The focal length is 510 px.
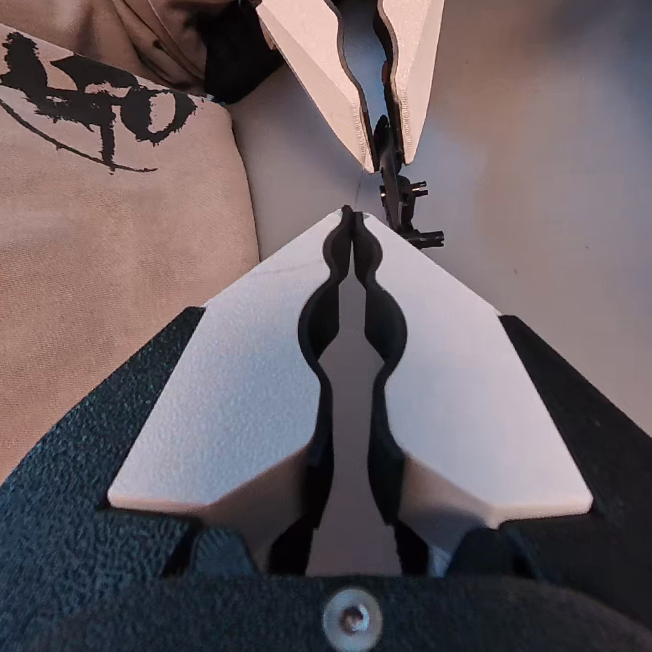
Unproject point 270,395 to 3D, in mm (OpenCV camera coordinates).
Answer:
(-8, 10, 81)

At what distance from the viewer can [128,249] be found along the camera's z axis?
0.924 feet

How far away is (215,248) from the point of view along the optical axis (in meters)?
0.296

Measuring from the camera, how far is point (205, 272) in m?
0.289

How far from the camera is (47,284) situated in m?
0.256

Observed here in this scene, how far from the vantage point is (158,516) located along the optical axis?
68mm

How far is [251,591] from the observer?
56 mm

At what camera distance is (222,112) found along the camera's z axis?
33.6 cm

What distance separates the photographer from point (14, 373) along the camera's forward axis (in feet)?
0.780

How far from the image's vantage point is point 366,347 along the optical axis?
0.214m

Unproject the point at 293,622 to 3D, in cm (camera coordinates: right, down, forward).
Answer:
(-0.3, 2.8, 5.4)
